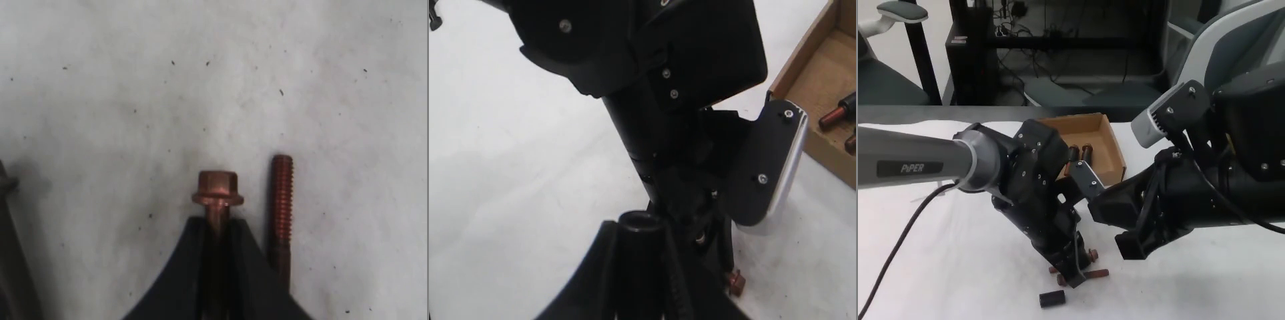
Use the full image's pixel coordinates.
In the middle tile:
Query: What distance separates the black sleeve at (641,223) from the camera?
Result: 10.3 cm
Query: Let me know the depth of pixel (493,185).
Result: 36.5 cm
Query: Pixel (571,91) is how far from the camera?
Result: 40.1 cm
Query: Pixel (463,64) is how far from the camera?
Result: 45.2 cm
